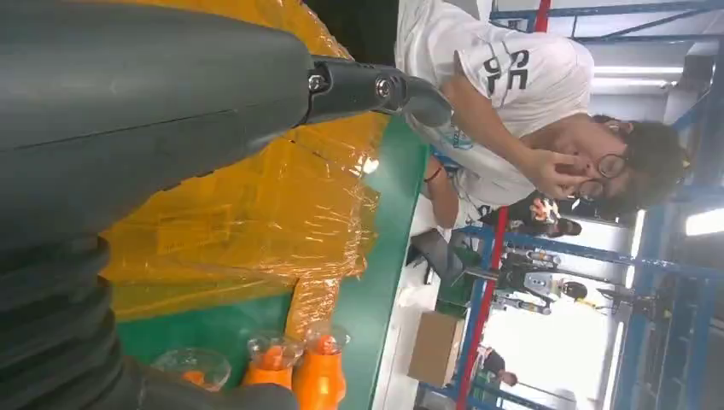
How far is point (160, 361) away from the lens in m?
0.305

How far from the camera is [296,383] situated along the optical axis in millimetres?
478

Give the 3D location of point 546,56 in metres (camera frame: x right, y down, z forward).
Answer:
(0.372, -0.312, 0.750)

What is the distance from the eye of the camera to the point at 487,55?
2.540 feet

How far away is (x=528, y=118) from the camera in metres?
0.834

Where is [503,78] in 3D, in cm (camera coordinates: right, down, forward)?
(28.9, -27.5, 77.4)

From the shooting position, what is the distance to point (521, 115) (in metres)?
0.833

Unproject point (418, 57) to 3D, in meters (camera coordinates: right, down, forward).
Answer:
(0.122, -0.354, 0.863)

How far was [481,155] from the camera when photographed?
0.967 meters

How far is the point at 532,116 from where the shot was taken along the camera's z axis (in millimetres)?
830

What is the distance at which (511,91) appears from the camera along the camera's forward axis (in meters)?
0.785

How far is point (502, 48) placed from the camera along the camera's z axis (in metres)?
0.768
